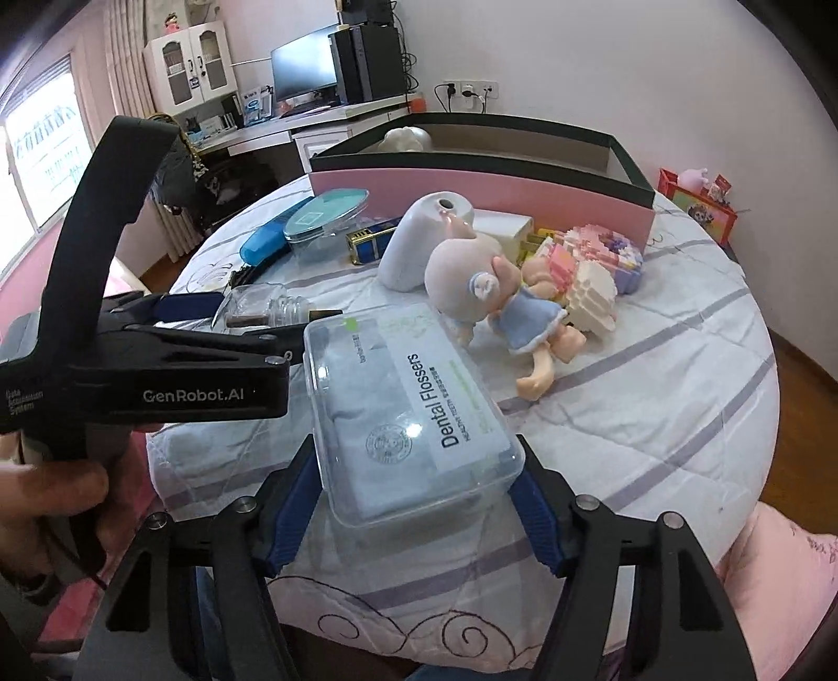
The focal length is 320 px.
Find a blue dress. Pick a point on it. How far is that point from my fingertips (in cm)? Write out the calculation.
Where the fingertips would meet: at (415, 448), depth ≈ 12.9 cm
Blue dress: at (528, 320), depth ≈ 12.1 cm
Ahead = object depth − fingertip depth = 12.1 − 12.9 = -0.8 cm
Right of the fingertips ≈ 4.4 cm
Down from the fingertips ≈ -5.2 cm
Straight-line distance = √(ahead² + right² + down²) = √((-0.8)² + 4.4² + (-5.2)²) = 6.9 cm
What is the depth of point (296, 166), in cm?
185.1
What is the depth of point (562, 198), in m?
0.18
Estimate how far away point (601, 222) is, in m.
0.18
